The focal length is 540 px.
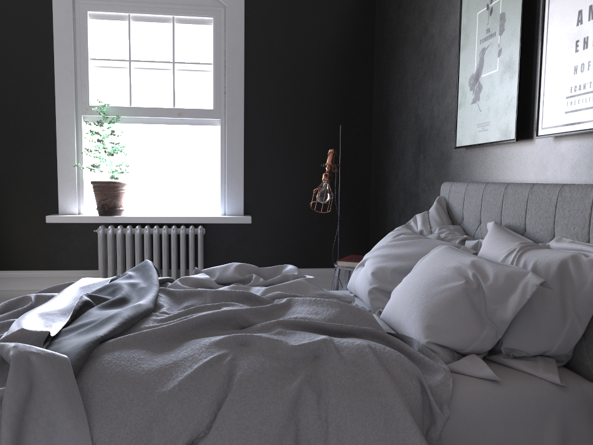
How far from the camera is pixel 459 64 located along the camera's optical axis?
141 inches

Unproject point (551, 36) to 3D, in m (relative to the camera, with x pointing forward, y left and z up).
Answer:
(2.58, -1.20, 0.88)

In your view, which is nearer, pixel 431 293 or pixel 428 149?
pixel 431 293

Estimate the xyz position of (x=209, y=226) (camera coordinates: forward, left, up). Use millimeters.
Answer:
(5798, 921, -43)

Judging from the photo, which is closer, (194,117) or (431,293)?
(431,293)

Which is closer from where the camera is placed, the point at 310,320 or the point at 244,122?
the point at 310,320

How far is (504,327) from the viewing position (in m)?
2.08

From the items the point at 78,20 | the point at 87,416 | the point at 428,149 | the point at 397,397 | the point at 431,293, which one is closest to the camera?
the point at 87,416

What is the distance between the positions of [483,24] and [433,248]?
1.43m

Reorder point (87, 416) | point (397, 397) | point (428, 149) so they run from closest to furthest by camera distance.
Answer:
point (87, 416), point (397, 397), point (428, 149)

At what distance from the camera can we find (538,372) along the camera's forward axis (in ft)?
6.61

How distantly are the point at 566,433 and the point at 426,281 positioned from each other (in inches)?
29.9

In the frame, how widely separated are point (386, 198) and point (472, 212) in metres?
2.30

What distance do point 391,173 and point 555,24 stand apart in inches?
108

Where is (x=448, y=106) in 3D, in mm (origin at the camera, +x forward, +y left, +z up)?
(3888, -1085, 828)

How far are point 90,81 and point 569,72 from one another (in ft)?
14.8

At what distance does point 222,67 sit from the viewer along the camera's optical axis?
5.58 meters

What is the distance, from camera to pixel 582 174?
242 cm

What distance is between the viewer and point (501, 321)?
81.6 inches

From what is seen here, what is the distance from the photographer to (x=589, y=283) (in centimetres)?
201

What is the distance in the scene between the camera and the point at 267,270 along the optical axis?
309cm

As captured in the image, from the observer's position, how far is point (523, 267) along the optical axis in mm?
2209

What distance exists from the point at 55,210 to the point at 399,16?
12.7 ft
